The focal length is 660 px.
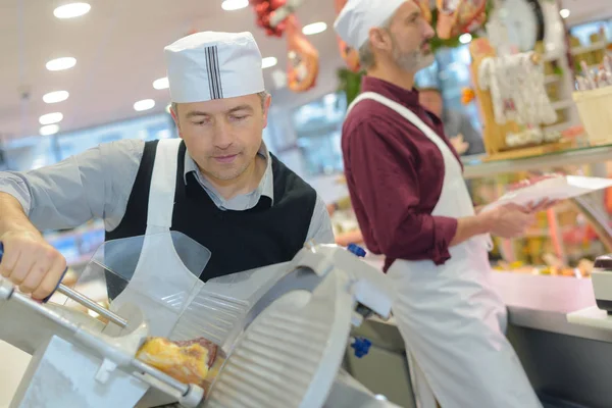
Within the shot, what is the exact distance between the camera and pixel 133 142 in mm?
1431

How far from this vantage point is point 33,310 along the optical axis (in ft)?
2.47

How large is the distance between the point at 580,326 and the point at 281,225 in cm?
92

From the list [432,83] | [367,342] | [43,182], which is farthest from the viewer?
[432,83]

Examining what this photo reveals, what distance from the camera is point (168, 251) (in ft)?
3.13

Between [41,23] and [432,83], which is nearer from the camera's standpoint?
[41,23]

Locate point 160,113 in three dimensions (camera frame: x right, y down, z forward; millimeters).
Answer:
(-1944, -1207, 8836)

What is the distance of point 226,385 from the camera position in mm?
827

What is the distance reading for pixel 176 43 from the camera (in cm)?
131

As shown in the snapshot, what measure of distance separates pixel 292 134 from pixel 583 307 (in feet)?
26.1

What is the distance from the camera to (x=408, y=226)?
1.80 meters

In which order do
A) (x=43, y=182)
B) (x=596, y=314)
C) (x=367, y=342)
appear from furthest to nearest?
(x=596, y=314) → (x=43, y=182) → (x=367, y=342)

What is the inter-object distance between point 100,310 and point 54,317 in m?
0.14

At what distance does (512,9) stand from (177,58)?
5.37 ft

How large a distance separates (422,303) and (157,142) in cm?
90

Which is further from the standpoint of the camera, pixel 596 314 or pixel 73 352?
pixel 596 314

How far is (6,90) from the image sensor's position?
5.60m

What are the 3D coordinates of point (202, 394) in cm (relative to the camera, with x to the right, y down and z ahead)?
(-13, 23, 81)

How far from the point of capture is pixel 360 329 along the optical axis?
8.44 ft

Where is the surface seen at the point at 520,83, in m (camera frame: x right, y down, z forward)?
(0.73, -0.41, 2.26)

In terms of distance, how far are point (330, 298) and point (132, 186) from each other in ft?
2.50

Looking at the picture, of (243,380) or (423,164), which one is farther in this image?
(423,164)

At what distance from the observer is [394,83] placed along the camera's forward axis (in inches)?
79.8
